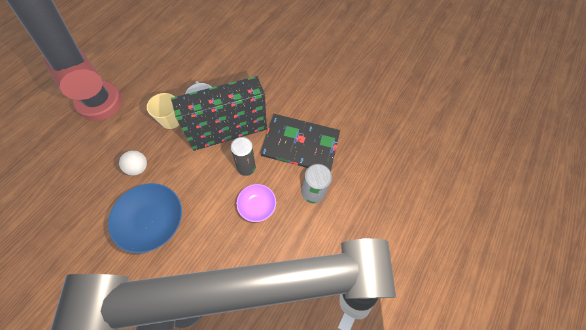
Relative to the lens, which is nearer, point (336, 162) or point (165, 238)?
point (165, 238)

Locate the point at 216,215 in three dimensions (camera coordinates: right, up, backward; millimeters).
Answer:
(-204, -135, -803)

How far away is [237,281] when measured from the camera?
343 mm

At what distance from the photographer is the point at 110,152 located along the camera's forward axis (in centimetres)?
86.6

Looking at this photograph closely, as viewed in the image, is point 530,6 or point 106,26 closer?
point 106,26

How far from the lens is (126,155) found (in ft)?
2.600

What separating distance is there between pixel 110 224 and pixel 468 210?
94.4 cm

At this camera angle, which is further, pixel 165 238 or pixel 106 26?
pixel 106 26

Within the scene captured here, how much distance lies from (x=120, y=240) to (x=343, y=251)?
599 mm

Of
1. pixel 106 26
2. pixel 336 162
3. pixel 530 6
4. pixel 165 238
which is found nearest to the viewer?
pixel 165 238

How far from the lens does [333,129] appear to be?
917 millimetres

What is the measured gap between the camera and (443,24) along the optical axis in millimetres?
1153

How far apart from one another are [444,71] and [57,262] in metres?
1.275

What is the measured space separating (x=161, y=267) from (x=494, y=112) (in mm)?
1096

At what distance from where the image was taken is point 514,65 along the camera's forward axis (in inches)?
42.57

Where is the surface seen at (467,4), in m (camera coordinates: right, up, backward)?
(0.698, 0.638, -1.207)

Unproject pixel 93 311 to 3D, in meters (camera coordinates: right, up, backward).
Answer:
(-0.203, -0.149, -0.309)

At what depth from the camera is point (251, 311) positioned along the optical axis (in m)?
0.712

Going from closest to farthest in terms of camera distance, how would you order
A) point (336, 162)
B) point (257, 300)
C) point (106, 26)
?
point (257, 300) → point (336, 162) → point (106, 26)

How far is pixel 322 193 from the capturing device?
76.2 centimetres

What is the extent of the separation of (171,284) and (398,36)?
1.118m

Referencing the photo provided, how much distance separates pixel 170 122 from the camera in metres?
0.867

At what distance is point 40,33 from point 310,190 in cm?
69.7
